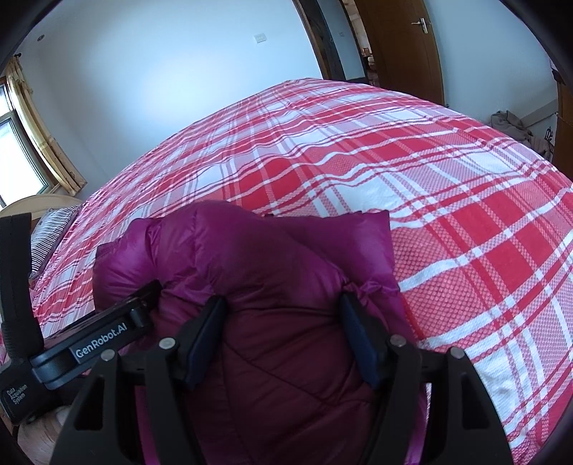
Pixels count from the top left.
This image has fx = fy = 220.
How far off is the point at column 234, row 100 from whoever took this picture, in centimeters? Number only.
173.8

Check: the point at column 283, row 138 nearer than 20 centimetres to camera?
no

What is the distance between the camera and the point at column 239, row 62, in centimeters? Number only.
148.2

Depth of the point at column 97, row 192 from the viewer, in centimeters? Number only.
107.9

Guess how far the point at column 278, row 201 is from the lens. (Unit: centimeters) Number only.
21.6

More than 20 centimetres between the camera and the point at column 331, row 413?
no

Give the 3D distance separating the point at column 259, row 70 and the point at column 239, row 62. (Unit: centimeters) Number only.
20.8

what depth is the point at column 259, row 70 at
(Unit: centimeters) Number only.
157.5

